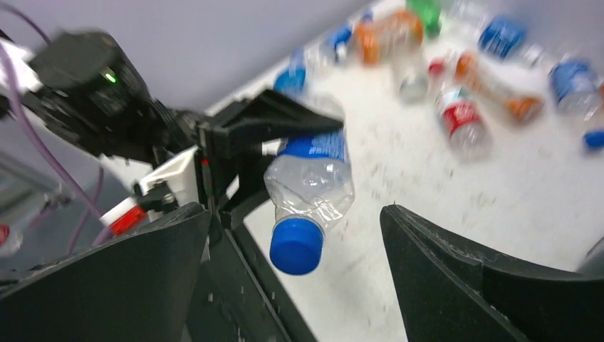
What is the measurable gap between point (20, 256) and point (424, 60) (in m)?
0.989

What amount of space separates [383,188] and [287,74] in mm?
366

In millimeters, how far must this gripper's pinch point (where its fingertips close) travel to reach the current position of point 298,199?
55

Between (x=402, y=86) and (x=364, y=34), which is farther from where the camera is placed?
(x=364, y=34)

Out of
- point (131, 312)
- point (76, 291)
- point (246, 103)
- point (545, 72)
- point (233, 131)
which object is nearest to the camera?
point (76, 291)

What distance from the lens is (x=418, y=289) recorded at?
104 mm

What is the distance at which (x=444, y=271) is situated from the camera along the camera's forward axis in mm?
86

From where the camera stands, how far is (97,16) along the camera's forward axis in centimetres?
57.8

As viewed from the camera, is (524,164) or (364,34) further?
(364,34)

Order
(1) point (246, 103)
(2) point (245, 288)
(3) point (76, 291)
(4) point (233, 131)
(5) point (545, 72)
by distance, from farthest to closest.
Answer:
(5) point (545, 72) > (2) point (245, 288) > (1) point (246, 103) > (4) point (233, 131) > (3) point (76, 291)

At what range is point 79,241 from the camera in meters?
0.670

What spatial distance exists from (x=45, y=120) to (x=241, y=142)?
0.652 feet

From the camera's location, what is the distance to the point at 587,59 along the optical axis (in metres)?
0.568

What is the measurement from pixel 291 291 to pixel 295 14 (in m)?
0.678

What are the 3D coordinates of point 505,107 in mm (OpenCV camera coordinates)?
(374, -114, 557)

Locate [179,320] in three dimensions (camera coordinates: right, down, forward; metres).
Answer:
(-0.045, 0.057, 0.116)

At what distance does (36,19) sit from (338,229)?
0.642 m

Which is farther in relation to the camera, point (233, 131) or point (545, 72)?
point (545, 72)

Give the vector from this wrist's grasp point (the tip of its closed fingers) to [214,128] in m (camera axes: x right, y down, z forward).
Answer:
(-0.056, -0.047, 0.065)

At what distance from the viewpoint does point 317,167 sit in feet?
0.747

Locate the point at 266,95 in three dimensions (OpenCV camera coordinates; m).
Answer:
(-0.030, -0.068, 0.277)

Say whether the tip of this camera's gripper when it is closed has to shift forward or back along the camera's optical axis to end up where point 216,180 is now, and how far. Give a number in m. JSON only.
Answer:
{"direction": "forward", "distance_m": 0.084}

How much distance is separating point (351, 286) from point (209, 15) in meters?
0.636

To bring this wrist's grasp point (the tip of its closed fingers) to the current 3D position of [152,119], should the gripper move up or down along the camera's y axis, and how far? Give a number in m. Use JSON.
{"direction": "up", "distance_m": 0.061}

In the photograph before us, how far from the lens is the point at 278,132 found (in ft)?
0.812

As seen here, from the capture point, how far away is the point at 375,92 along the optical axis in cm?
69.5

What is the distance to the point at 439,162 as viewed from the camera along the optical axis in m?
0.566
